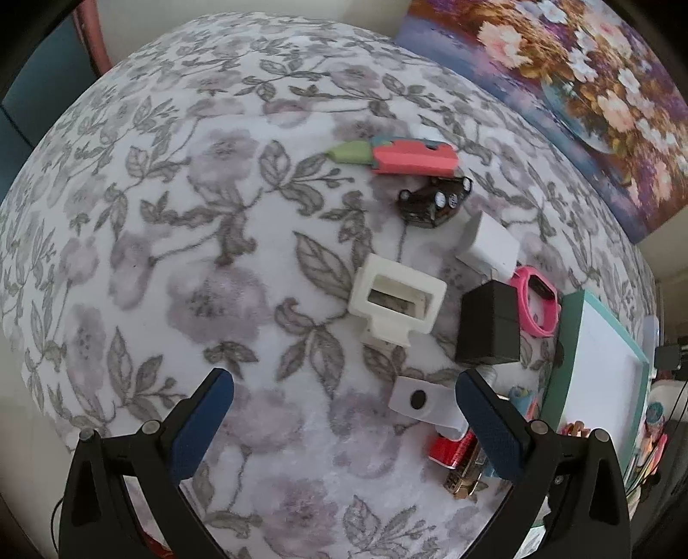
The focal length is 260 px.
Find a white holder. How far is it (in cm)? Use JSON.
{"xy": [383, 280], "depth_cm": 15.3}
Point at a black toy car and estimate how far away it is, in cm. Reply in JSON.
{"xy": [428, 206], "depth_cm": 15.6}
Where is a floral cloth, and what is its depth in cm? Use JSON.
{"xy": [180, 229], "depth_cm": 16.1}
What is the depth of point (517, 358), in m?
0.133
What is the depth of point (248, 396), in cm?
14.5
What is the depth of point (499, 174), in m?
0.217
